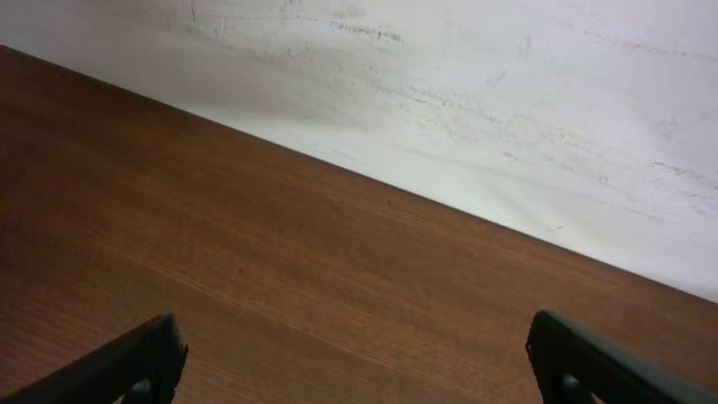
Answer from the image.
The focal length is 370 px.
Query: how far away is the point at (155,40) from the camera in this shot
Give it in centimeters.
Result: 27.4 cm
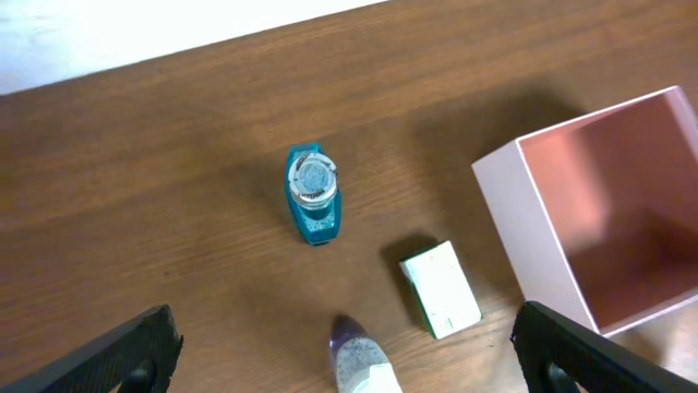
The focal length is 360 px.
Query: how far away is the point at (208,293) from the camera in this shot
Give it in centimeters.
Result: 36.7 cm
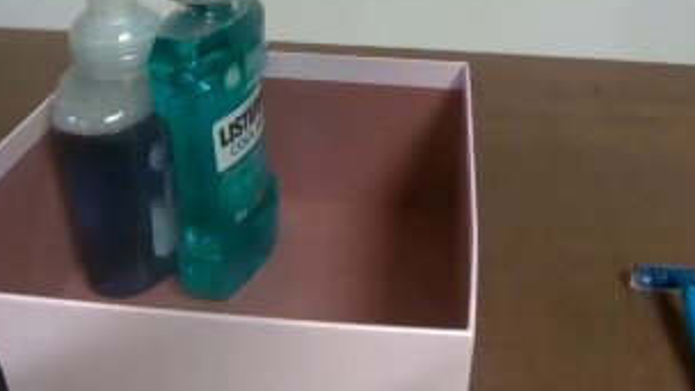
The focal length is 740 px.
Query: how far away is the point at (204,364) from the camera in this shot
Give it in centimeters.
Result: 23.5 cm
